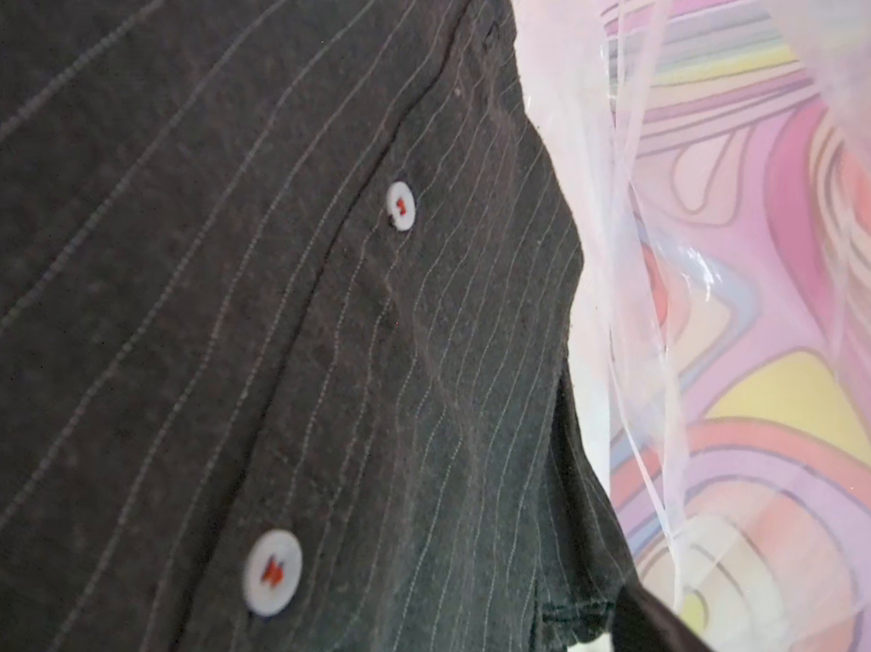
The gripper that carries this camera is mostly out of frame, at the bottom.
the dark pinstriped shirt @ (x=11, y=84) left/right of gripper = Left.
